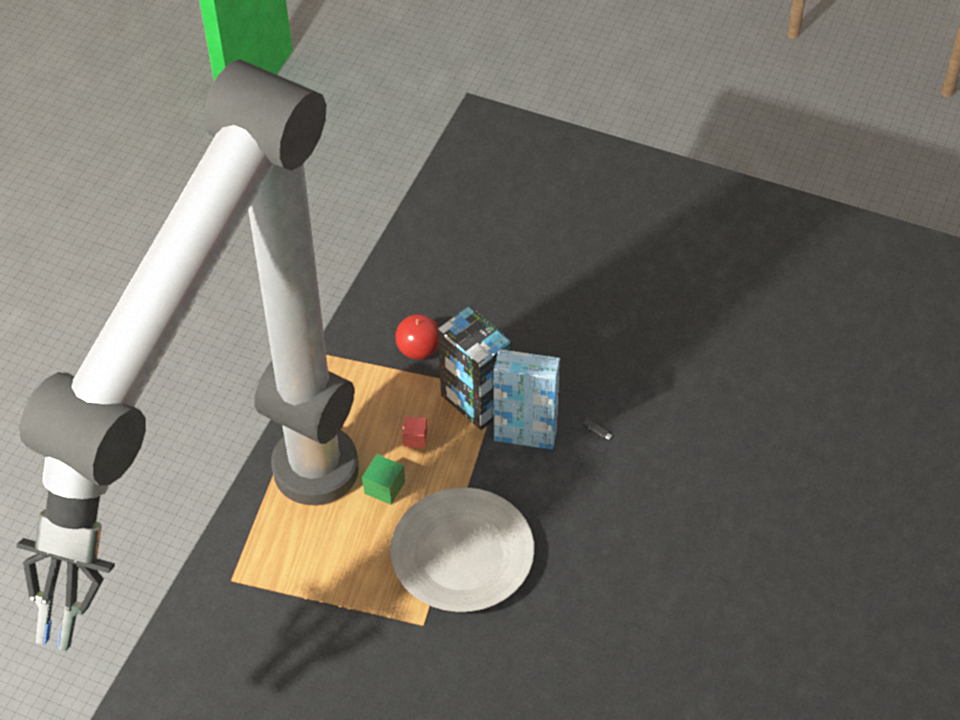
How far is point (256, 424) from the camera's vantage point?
137.20 inches

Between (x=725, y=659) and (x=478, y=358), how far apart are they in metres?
0.539

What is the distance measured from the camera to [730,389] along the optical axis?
2.688 metres

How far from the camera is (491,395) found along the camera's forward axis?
259.9cm

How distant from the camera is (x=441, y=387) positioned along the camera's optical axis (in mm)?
2665

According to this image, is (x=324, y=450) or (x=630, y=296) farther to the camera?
(x=630, y=296)

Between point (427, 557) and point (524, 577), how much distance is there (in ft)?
0.472

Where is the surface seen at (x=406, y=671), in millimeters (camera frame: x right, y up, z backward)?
(-100, -422, -2412)

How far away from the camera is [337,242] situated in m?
3.764

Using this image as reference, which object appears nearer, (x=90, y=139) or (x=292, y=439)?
(x=292, y=439)

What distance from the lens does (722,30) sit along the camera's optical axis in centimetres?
414.0

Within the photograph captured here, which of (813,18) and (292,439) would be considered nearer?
(292,439)

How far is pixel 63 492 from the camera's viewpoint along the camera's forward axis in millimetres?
1997

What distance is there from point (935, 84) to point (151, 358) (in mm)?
2544

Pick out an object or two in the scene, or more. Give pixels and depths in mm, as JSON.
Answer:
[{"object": "plug", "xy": [596, 429], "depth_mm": 2639}, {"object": "cube", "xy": [383, 479], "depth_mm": 2543}]

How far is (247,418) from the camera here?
349.4cm

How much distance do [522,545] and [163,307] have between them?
2.428 ft

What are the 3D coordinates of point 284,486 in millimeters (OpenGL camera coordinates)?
(-281, -182, -2553)
